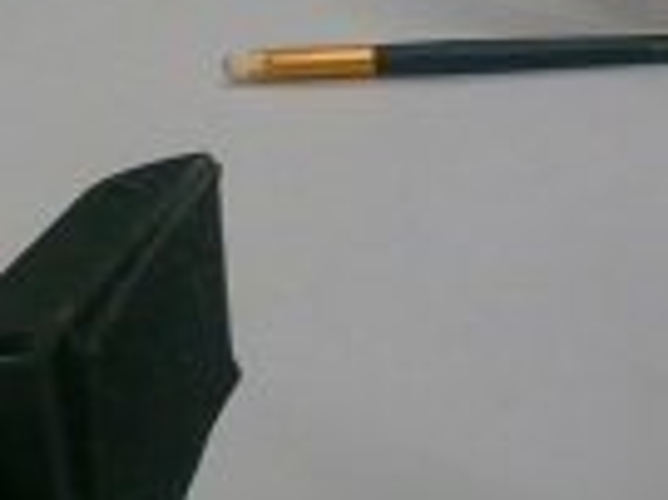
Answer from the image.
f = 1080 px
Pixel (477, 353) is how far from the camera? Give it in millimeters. 205 mm
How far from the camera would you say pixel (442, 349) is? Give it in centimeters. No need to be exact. 21 cm
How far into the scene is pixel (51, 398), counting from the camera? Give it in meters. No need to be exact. 0.07 m
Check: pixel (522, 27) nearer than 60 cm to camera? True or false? true
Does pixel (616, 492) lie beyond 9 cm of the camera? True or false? true
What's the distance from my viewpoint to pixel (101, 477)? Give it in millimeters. 77 mm
